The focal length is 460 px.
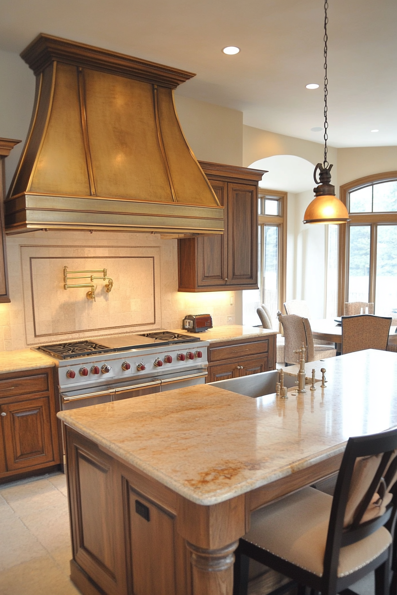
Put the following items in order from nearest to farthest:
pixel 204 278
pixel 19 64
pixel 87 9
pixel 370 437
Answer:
pixel 370 437, pixel 87 9, pixel 19 64, pixel 204 278

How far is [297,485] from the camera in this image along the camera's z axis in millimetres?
1692

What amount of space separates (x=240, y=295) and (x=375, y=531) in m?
3.91

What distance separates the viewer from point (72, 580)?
2.34 meters

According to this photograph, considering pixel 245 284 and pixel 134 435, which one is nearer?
pixel 134 435

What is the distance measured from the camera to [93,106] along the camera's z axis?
3.59 metres

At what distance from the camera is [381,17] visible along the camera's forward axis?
3.16m

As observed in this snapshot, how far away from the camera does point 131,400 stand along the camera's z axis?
93.0 inches

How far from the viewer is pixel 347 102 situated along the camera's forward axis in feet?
16.6

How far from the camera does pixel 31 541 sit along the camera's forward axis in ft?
8.99

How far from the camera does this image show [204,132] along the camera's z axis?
5000 mm

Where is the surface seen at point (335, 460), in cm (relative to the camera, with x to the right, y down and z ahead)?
(55, 65, 183)

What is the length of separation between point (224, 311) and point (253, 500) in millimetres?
3869

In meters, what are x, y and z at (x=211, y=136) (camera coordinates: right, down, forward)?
(0.14, -1.78, 5.07)

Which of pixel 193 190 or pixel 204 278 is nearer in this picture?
pixel 193 190

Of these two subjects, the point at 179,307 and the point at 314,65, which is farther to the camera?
the point at 179,307

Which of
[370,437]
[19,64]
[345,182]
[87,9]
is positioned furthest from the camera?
[345,182]

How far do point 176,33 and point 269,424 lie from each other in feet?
9.56

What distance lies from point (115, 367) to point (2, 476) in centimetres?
111

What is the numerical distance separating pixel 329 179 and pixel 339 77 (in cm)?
158

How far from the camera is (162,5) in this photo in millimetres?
2980

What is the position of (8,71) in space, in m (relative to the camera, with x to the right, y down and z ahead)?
(-1.52, -1.81, 3.67)

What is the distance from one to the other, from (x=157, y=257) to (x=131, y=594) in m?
3.30
